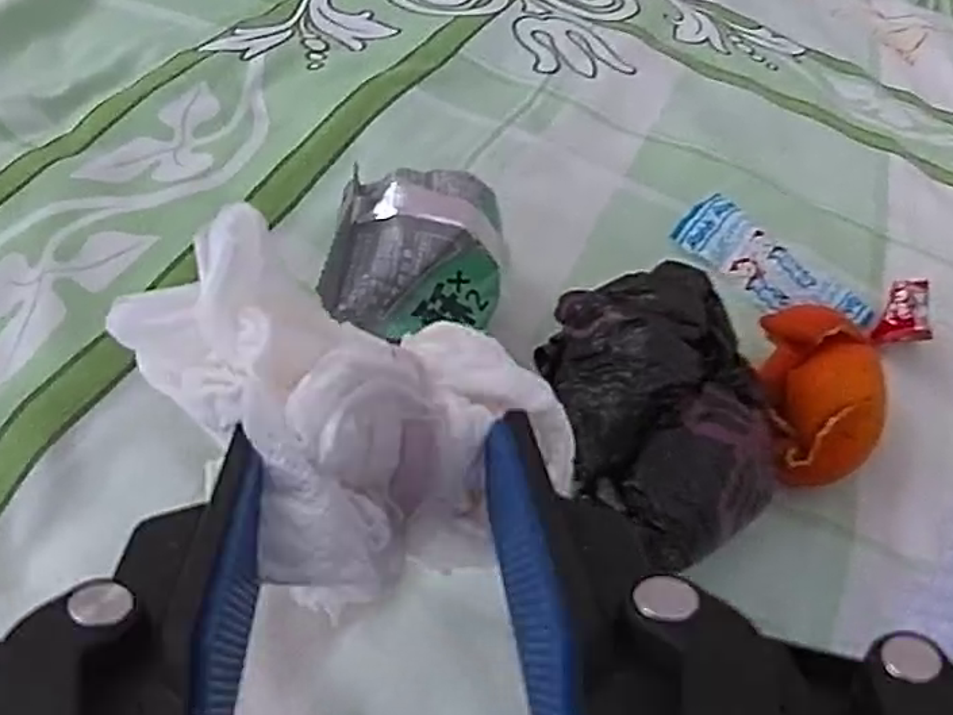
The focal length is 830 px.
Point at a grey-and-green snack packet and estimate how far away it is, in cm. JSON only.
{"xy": [417, 252], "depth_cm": 24.0}
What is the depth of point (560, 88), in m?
0.382
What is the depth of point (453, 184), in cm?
26.3
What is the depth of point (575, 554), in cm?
8.5
